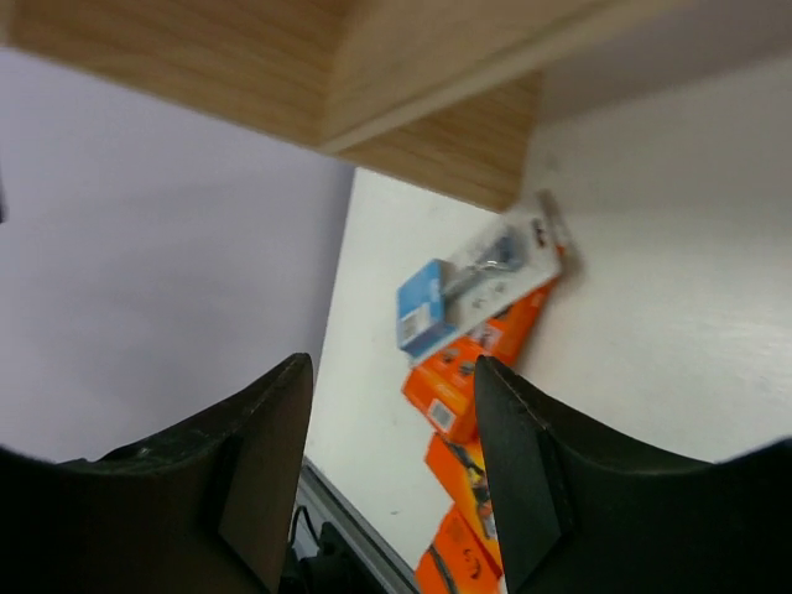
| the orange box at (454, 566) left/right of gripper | Right. |
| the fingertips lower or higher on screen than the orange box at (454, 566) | Higher. |
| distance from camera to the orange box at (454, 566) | 44cm. |
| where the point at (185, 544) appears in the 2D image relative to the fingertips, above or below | Below. |
